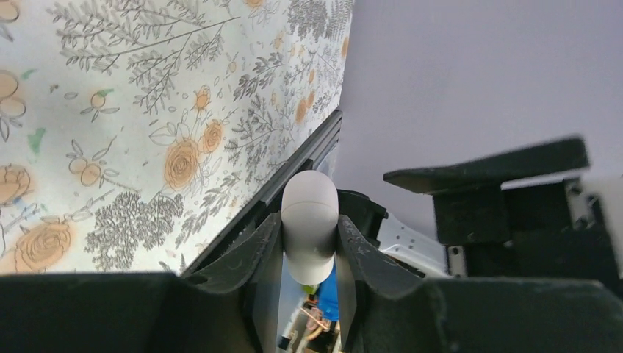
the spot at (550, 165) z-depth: 192mm
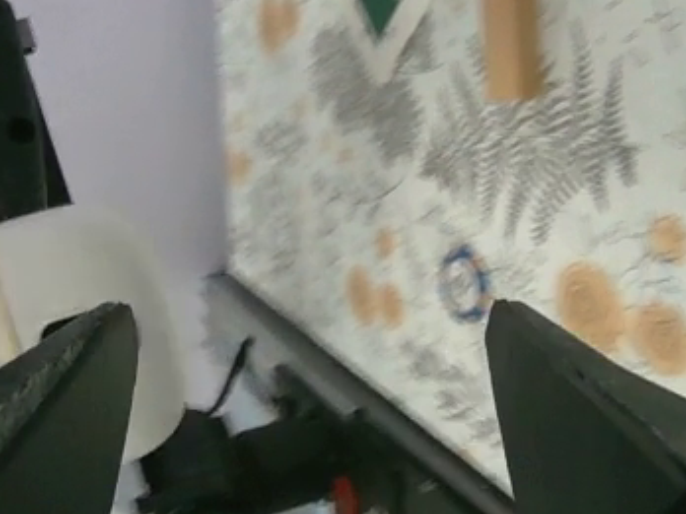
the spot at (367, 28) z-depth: 490mm
